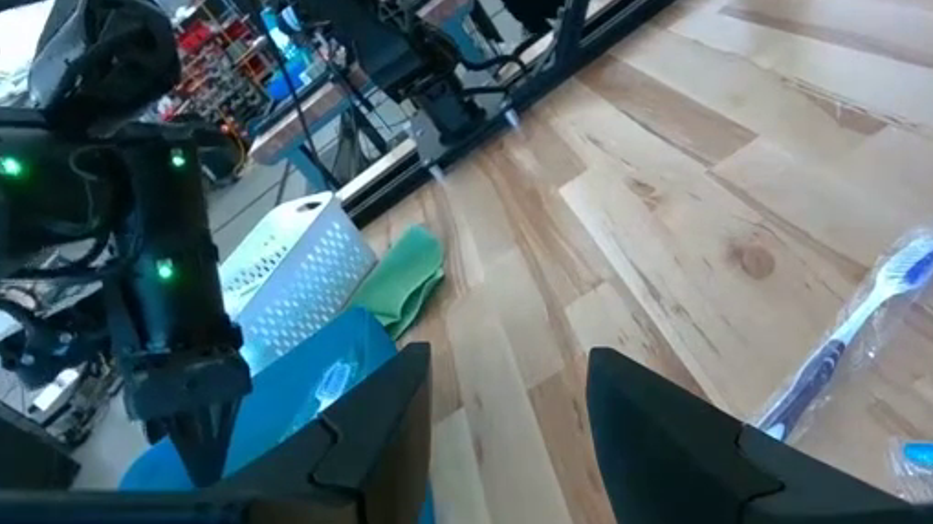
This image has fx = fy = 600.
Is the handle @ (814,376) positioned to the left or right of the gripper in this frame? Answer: right
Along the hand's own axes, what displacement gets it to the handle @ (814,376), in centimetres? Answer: right 14.6 centimeters, down 7.3 centimeters and forward 13.4 centimeters
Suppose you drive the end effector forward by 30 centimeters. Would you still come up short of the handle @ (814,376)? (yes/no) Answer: no
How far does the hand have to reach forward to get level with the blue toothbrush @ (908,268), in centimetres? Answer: about 15.6 centimeters
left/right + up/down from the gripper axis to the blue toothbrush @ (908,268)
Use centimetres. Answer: right 19.2 centimeters and down 3.0 centimeters
